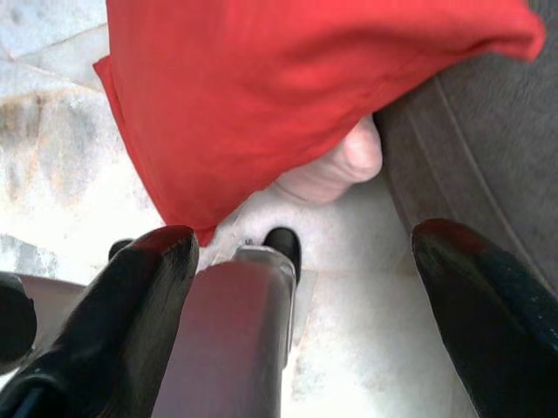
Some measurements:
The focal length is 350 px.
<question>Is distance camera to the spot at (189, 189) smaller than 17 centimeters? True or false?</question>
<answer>false</answer>
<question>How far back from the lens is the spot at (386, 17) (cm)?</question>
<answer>approximately 18.0 centimeters</answer>
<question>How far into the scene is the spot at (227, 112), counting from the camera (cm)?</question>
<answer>approximately 27.9 centimeters</answer>
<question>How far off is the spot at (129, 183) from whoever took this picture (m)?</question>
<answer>approximately 0.644 meters</answer>
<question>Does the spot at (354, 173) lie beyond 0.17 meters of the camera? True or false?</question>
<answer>true</answer>
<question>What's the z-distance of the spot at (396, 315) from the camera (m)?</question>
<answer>approximately 0.613 meters</answer>
